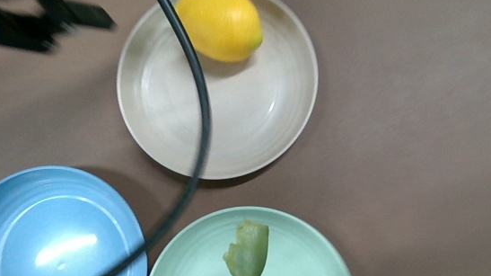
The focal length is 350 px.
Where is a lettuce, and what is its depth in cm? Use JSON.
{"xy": [250, 257], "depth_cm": 15.6}
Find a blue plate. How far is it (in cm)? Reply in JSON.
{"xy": [58, 267], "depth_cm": 33.9}
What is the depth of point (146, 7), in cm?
36.9
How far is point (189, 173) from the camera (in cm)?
32.9
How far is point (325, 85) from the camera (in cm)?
35.4
